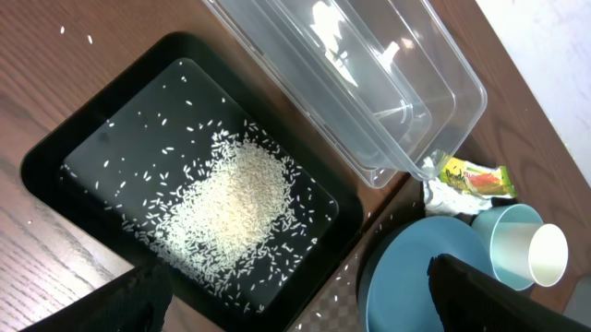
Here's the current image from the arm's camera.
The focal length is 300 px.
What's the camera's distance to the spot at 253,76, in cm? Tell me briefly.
The spot at 253,76 is at a depth of 32.8 centimeters.
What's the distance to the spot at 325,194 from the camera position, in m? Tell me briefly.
The distance from the camera to the spot at 325,194 is 0.357 meters.
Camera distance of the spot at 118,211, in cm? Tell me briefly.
The z-distance from the camera to the spot at 118,211 is 27.8 centimeters.
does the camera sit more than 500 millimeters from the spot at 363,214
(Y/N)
N.
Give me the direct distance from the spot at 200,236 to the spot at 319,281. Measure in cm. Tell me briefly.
As the crow flies, the spot at 200,236 to the spot at 319,281 is 14.3 centimeters.
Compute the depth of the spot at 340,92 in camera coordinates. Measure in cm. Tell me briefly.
The spot at 340,92 has a depth from the camera of 26.0 centimeters.
